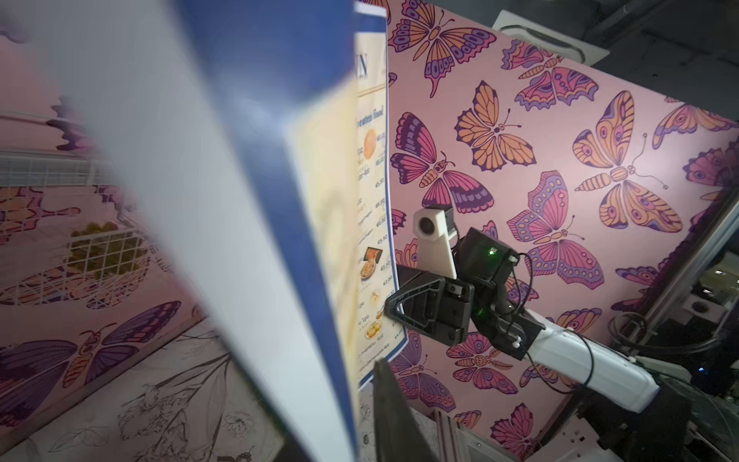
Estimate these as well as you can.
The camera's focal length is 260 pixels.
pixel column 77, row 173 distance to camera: 309 mm
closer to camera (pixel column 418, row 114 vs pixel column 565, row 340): pixel column 565, row 340
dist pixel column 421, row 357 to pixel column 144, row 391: 659 mm
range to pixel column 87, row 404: 445 mm
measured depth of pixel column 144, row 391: 500 mm
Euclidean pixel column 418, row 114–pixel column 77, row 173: 658 mm
